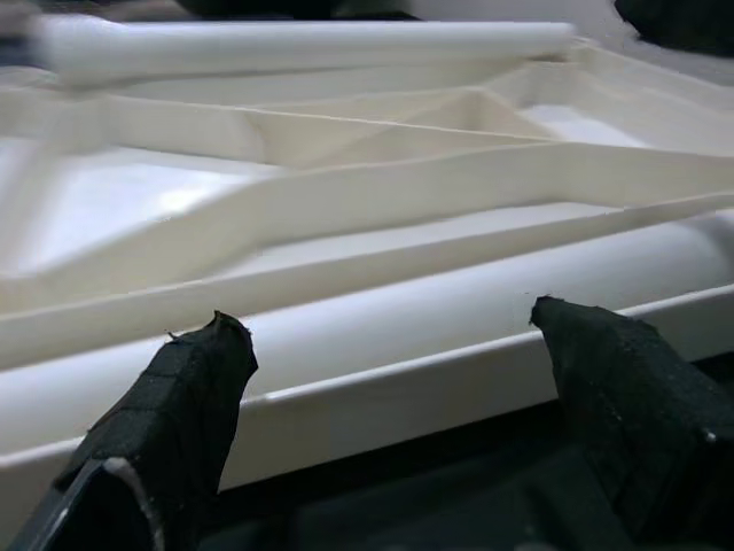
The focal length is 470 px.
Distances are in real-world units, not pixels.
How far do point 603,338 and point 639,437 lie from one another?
1.7 cm

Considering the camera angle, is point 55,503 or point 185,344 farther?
point 185,344

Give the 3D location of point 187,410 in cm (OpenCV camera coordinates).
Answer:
(-2.7, 2.0, 7.1)

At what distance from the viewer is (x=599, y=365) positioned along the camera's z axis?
78mm

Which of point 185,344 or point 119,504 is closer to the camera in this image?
point 119,504

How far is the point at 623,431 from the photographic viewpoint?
2.81 inches

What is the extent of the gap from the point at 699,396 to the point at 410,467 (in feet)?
0.34

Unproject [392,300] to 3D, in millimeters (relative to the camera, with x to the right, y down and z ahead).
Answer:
(7, 7, 141)

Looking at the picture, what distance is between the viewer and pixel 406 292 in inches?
5.65

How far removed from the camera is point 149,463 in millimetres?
62

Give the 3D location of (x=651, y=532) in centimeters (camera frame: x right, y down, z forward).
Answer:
(4.0, 3.6, 6.6)

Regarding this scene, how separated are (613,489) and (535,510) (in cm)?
7.9

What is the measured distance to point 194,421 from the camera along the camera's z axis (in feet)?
0.24

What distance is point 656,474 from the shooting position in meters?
0.06

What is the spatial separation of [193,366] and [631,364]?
6.9cm

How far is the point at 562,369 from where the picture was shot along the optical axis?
0.307 ft

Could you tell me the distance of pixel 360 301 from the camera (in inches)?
5.52

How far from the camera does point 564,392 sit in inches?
3.70

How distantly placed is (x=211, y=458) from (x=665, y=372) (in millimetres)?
73
